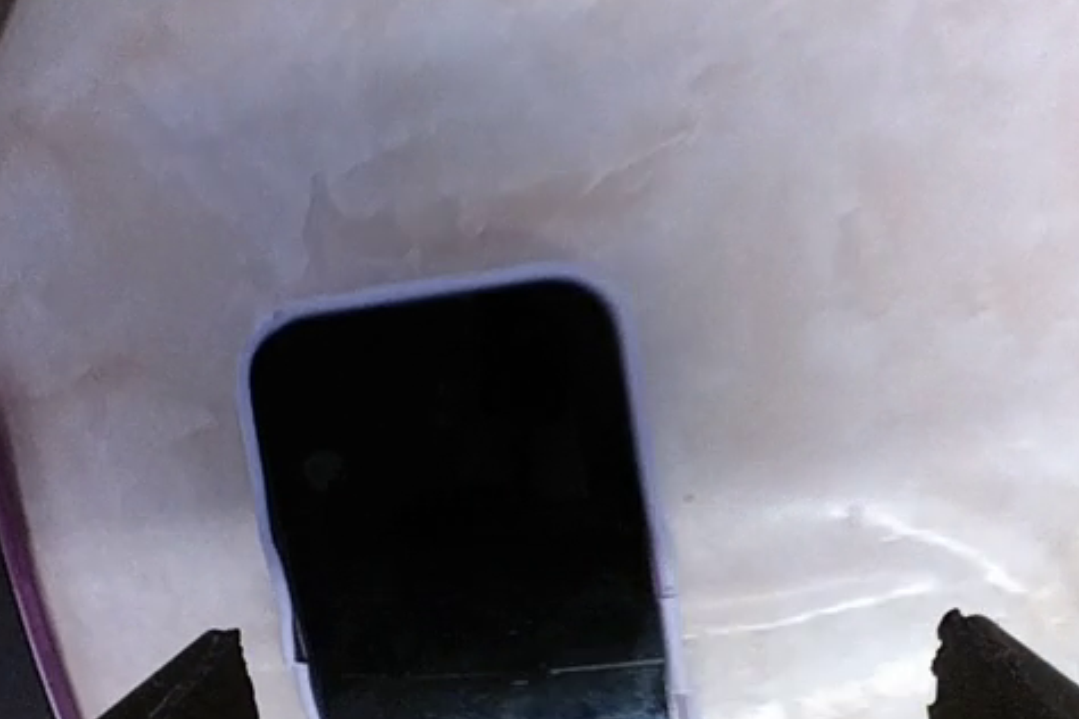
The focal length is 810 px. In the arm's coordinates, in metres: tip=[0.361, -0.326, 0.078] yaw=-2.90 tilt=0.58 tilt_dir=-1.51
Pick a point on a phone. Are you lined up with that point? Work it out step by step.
Phone: at (458, 524)
Spot straight below the gripper: (562, 584)
Error right in the image ≈ -0.019 m
Error up in the image ≈ 0.012 m
Image right, in the arm's axes = (cos(yaw), sin(yaw)) = (cos(-2.90), sin(-2.90)) = (-0.971, -0.239)
Image up, in the arm's axes = (-sin(yaw), cos(yaw)) = (0.239, -0.971)
Move = error right × image right + error up × image up = -0.019 × (-0.971, -0.239) + 0.012 × (0.239, -0.971) = (0.021, -0.007) m
Goal = tip + move = (0.361, -0.326) + (0.021, -0.007) = (0.382, -0.333) m
Length of the move = √(0.021² + (-0.007)²) = 0.022 m
Lined up (within 0.02 m)? 0.022 ≥ 0.02, so no
